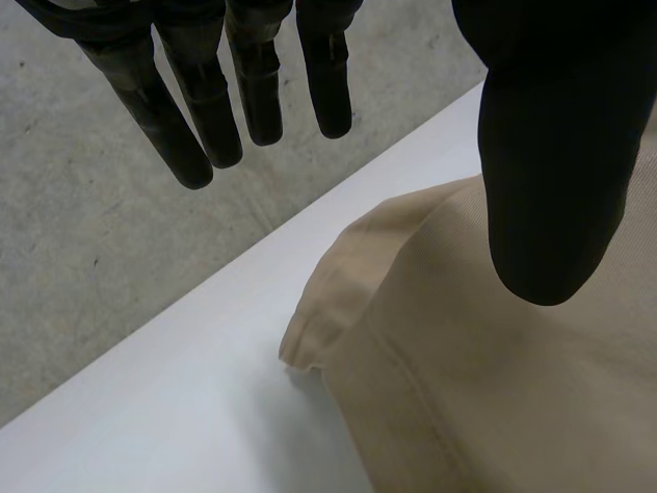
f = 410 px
In the depth comparison of pixel [98, 200] and pixel [215, 415], the closer one is pixel [215, 415].
The camera is separated from pixel [43, 415] by 456 millimeters.
The extra depth of pixel [468, 53] over pixel [140, 463] is 419 millimeters.
The camera sees pixel [252, 464] at a depth of 269 millimeters.
Pixel [314, 193] lies at roughly 631 millimeters from the camera.
A string stretched from pixel [140, 463] to pixel [314, 193] would measure 421 millimeters.
The distance from pixel [215, 415] to pixel [98, 200] is 318 millimeters.
